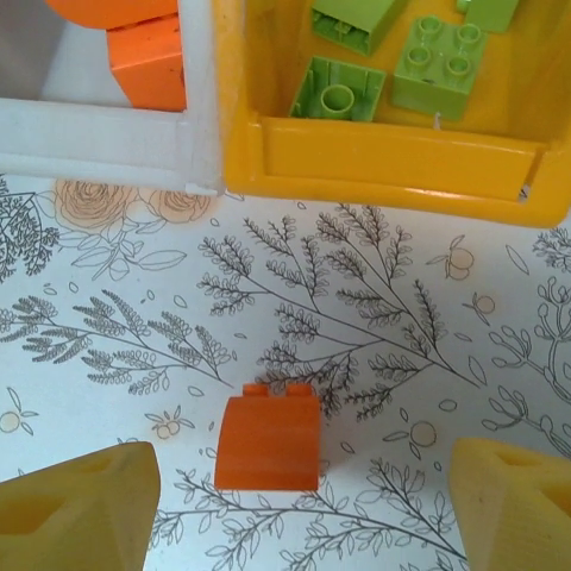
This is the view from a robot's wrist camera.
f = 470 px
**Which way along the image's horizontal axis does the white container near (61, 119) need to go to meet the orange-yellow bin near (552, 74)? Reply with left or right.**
right

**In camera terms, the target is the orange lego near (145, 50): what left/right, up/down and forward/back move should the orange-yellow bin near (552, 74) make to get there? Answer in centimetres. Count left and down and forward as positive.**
(+14.8, -2.2, +2.8)

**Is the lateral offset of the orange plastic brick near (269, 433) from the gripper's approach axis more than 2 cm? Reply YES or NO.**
YES

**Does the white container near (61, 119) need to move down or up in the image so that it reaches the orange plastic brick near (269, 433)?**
down

